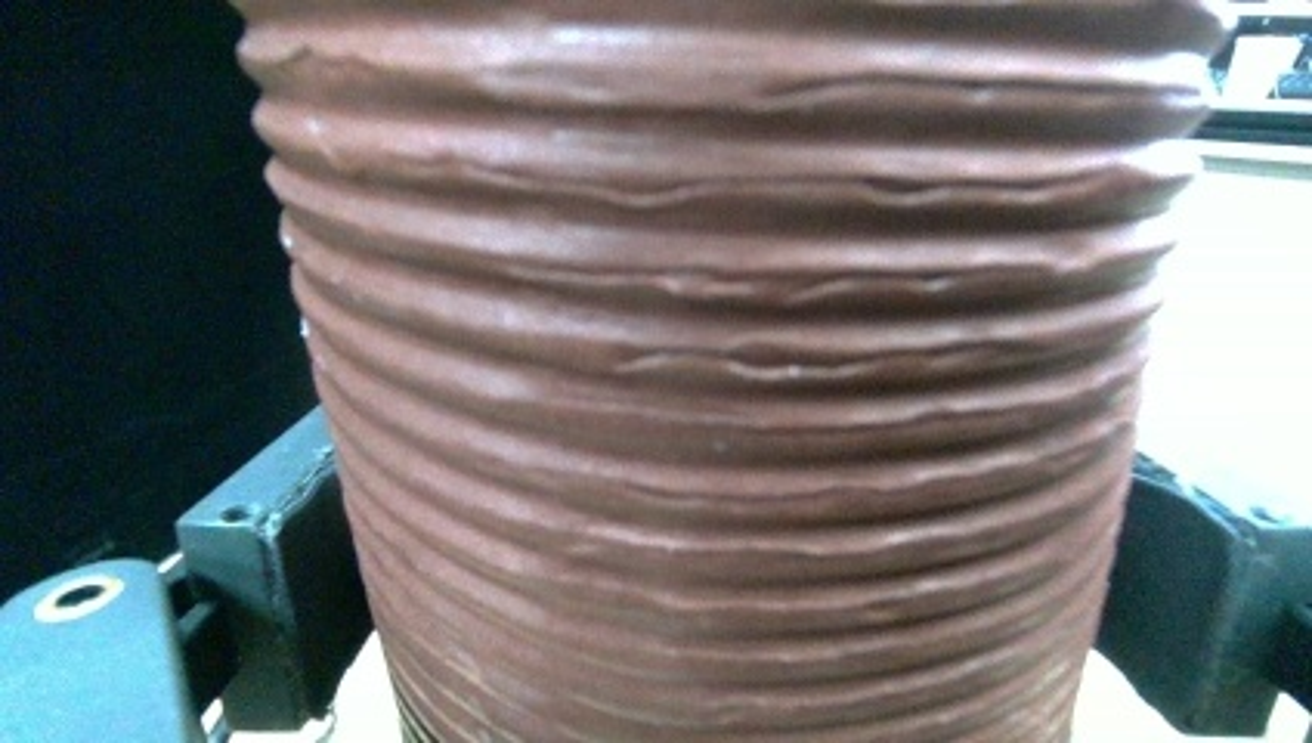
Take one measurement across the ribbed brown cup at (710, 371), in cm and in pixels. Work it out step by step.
Physical size ≈ 6.8 cm
Edge pixels: (317, 371), (1140, 371)
Apparent size = 1140 - 317 = 823 px
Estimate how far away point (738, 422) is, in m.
0.045
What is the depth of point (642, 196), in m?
0.041
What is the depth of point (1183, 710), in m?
0.070
